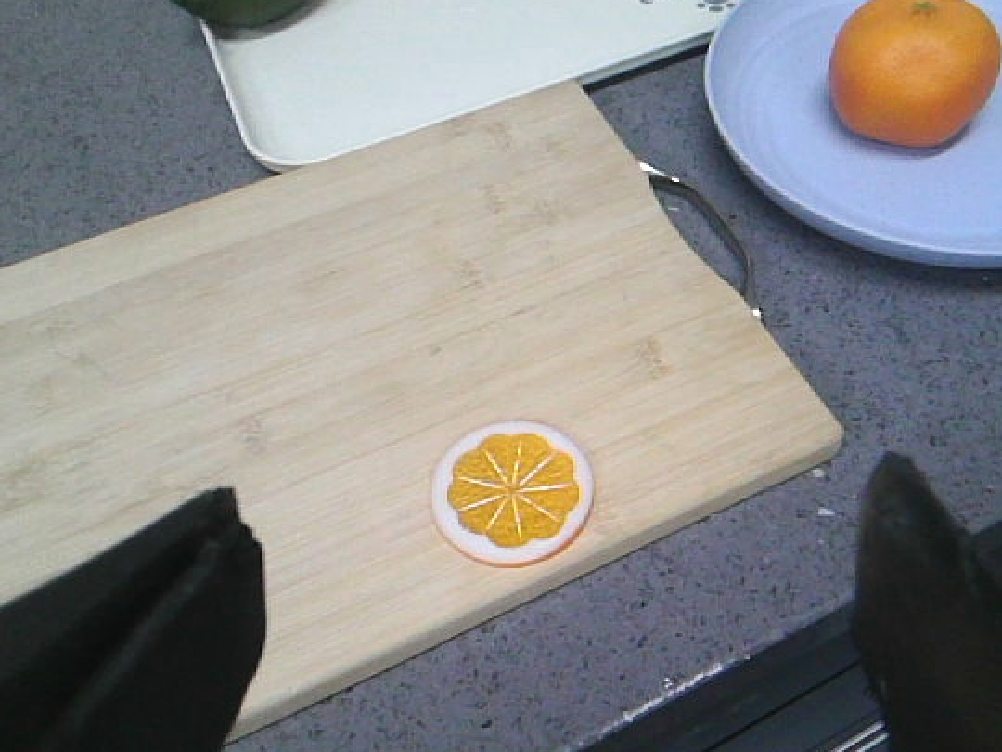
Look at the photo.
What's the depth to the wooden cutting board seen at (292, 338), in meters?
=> 0.38 meters
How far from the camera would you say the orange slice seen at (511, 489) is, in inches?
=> 13 inches
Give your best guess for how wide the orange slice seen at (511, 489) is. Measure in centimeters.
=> 6 centimeters
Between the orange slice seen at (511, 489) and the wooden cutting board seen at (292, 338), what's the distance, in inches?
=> 5 inches
